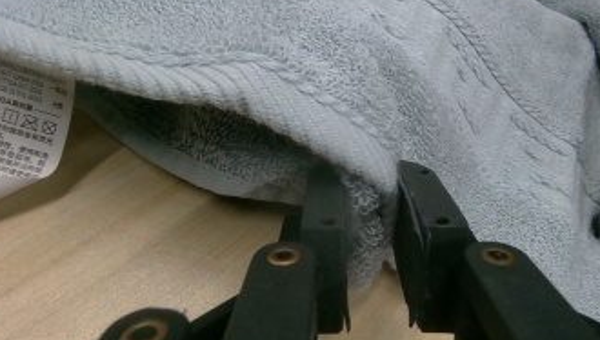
camera depth of the white care label at <0, 122> (mm) ... 103
distance camera to pixel <511, 237> (mm) ... 153
est. distance the white care label at <0, 122> to pixel <282, 153> (mm) ... 71
distance camera to pixel <60, 130> (mm) ... 111
